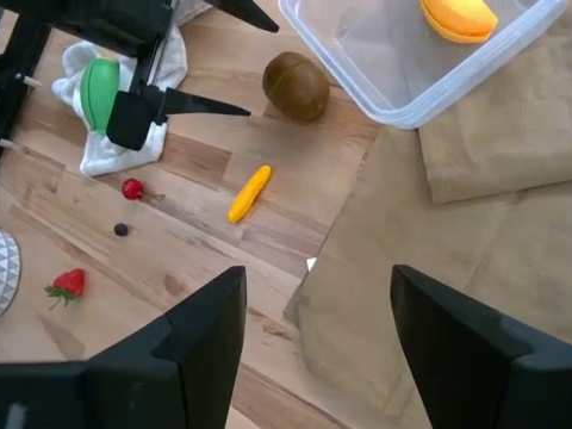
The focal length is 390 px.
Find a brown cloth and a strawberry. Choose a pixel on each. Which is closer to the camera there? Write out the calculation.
Brown cloth: pixel (557, 123), depth ≈ 27.6 cm
Strawberry: pixel (67, 290), depth ≈ 45.5 cm
Compare the depths: 27.6 < 45.5
Closer: brown cloth
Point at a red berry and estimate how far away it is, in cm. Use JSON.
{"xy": [132, 188], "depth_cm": 44.4}
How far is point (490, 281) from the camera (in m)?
0.276
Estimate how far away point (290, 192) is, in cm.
36.8
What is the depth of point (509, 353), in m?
0.060
